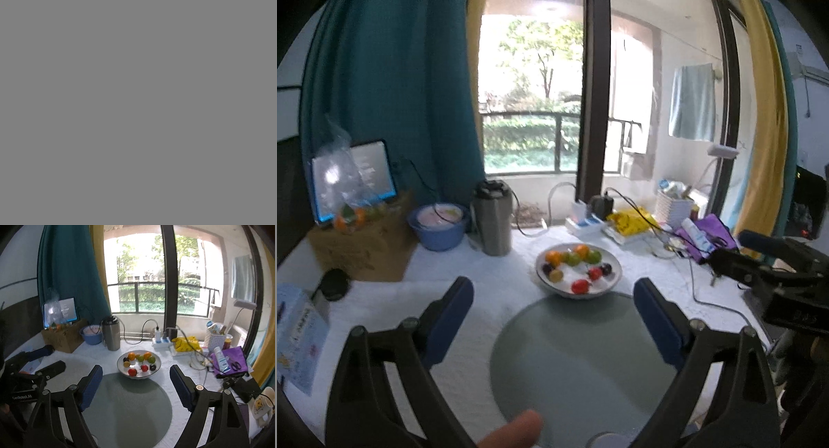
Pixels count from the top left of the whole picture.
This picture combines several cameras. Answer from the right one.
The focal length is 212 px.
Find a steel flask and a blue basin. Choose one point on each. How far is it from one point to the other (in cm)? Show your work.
Steel flask: at (492, 220), depth ≈ 44.6 cm
Blue basin: at (437, 226), depth ≈ 43.3 cm
Difference in the image plane ≈ 13.3 cm
Depth difference = 44.6 - 43.3 = 1.3 cm
Straight-line distance = sqrt(difference in the image plane^2 + depth difference^2) = sqrt(13.3^2 + 1.3^2) = 13.4 cm
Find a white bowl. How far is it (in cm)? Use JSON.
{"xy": [617, 272], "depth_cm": 41.2}
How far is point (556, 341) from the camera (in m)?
0.291
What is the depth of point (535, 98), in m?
1.614
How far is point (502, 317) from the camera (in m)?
0.329
